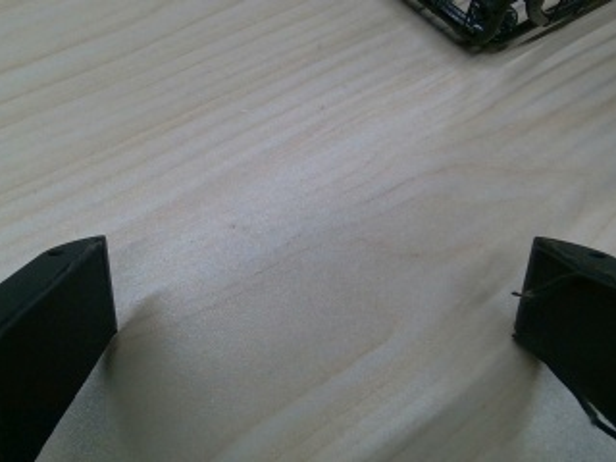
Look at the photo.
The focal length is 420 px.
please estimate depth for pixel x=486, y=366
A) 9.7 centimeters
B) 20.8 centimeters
A) 9.7 centimeters
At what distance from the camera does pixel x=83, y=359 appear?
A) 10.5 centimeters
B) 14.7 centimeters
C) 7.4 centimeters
C) 7.4 centimeters
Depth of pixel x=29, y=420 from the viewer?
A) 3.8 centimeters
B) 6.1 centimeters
B) 6.1 centimeters
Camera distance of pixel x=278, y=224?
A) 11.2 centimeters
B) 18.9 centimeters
A) 11.2 centimeters
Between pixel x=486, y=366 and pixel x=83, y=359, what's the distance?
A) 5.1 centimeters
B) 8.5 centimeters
B) 8.5 centimeters
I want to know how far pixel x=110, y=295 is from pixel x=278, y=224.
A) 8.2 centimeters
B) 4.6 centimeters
B) 4.6 centimeters
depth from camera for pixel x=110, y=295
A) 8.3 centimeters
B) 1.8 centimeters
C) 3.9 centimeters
A) 8.3 centimeters
